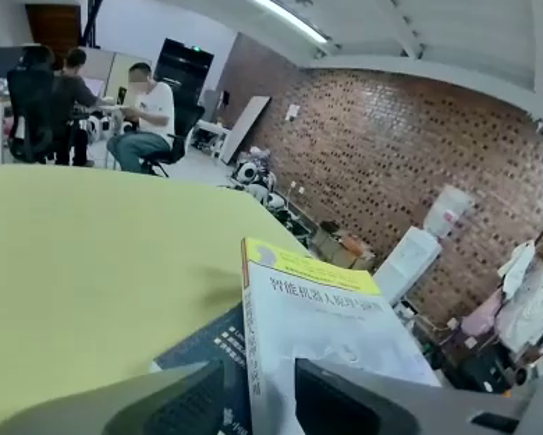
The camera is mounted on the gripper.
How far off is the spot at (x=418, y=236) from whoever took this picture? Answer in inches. 67.7 in
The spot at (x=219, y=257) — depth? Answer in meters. 0.275 m
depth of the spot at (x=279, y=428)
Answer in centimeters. 7.8 cm
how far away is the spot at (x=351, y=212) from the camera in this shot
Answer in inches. 104.1 in
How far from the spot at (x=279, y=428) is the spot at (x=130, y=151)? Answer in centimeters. 205.0 cm
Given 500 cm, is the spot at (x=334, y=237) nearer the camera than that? yes
